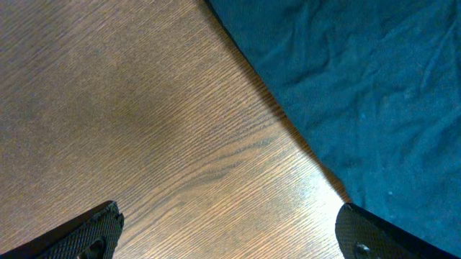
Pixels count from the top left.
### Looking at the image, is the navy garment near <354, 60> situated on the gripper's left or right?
Right.

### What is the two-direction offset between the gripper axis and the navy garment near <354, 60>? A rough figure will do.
Right 10 centimeters / up 4 centimeters.

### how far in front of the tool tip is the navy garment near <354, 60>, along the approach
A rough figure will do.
Approximately 12 centimeters.

